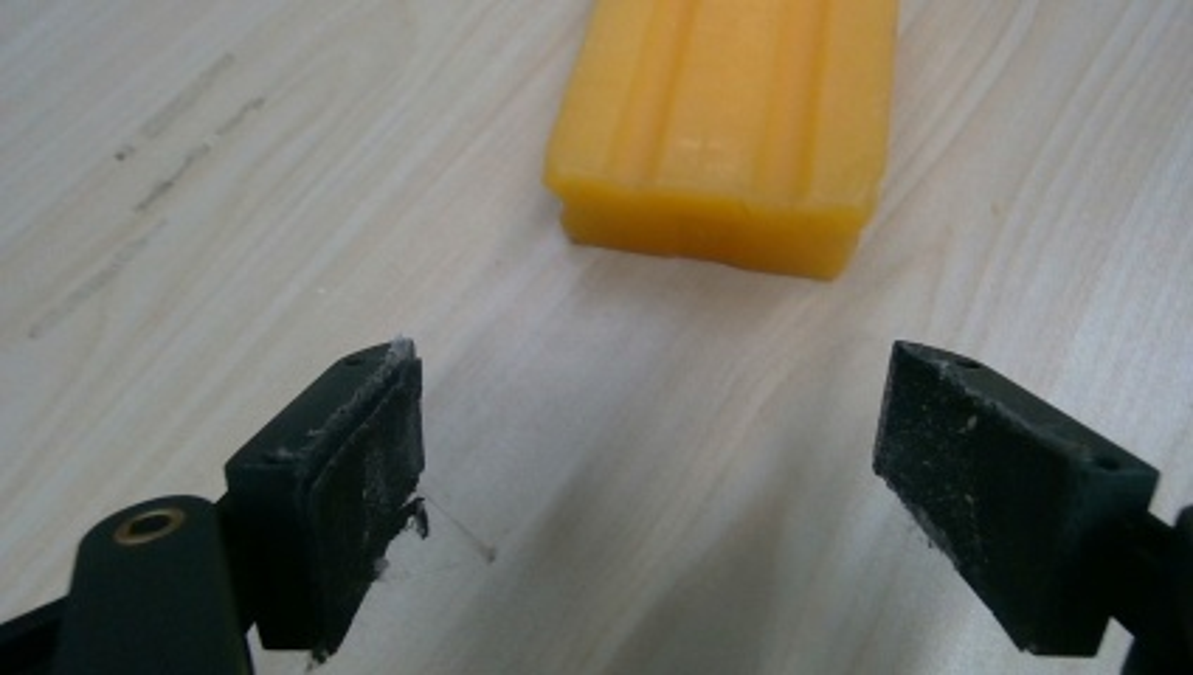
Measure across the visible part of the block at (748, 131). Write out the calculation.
Actual size ≈ 7.0 cm
Edge pixels: (559, 117), (887, 142)
Size in pixels = √((887 − 559)² + (142 − 117)²) = 329 px
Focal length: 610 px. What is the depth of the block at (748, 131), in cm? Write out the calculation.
Distance from the camera = focal length × actual size ÷ size in pixels = 610 × 7.0 ÷ 329 = 13.0 cm
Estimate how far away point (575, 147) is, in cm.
13.3
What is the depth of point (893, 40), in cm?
13.4
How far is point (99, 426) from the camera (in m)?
0.16
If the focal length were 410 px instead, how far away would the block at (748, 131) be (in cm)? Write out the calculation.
Distance from the camera = focal length × actual size ÷ size in pixels = 410 × 7.0 ÷ 329 = 8.7 cm
